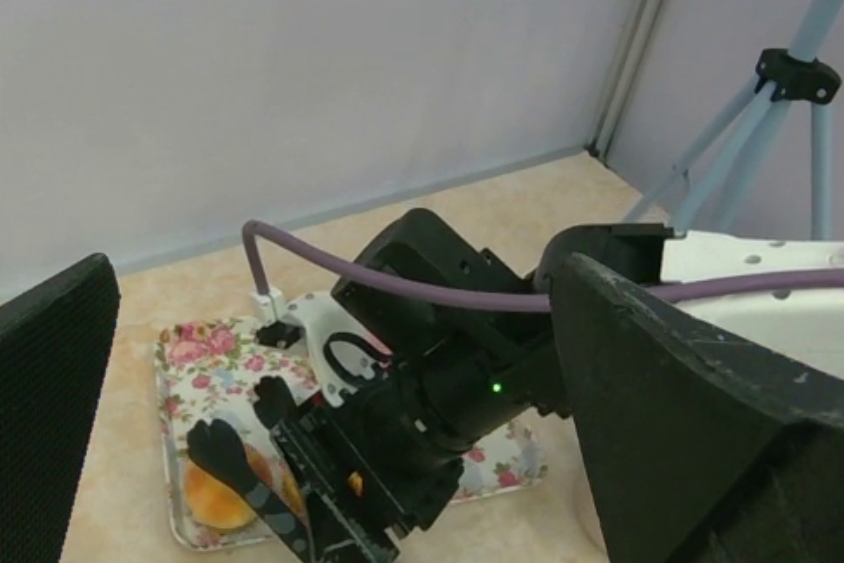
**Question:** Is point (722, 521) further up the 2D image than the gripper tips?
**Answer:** No.

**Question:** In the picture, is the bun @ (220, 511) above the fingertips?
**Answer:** No.

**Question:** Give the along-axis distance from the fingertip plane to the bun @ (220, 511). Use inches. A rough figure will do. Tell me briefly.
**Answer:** Estimated 3 inches.

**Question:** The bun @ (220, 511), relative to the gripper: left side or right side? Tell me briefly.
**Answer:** Looks like left.

